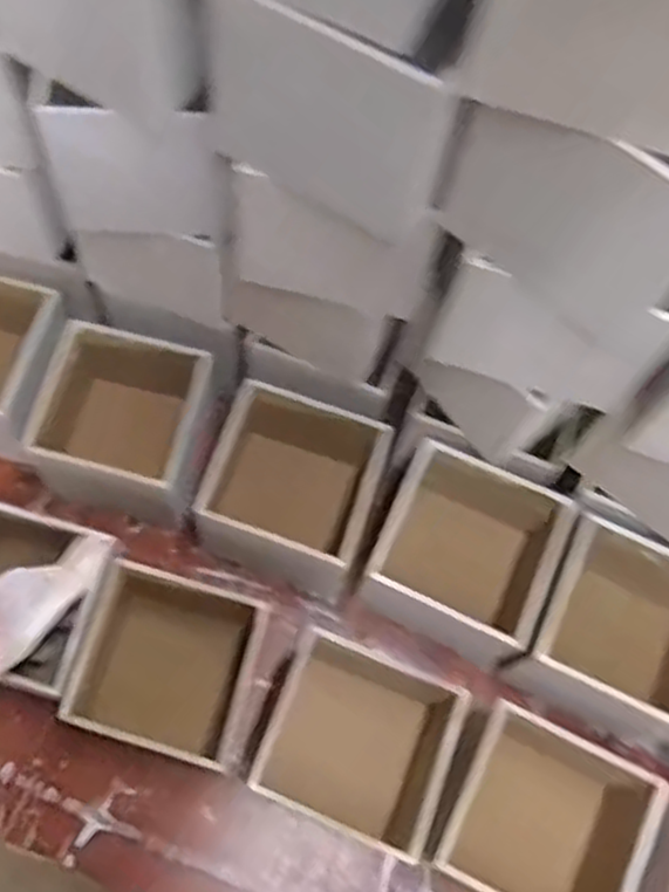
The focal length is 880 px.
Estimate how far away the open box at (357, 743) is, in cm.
61.2
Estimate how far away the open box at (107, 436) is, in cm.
71.3
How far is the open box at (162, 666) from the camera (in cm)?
63.4
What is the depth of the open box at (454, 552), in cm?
65.6
